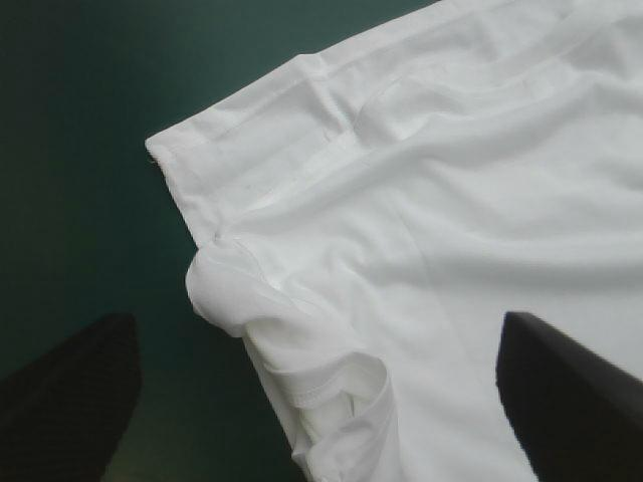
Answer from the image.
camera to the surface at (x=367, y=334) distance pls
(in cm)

Approx. 31.6 cm

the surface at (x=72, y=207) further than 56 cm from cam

No

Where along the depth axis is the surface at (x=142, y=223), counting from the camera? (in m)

Approx. 0.337 m

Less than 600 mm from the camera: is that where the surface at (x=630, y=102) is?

Yes

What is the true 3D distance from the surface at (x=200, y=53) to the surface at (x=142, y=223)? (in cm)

Approx. 13.3 cm

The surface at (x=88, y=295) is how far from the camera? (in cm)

Approx. 32.5 cm

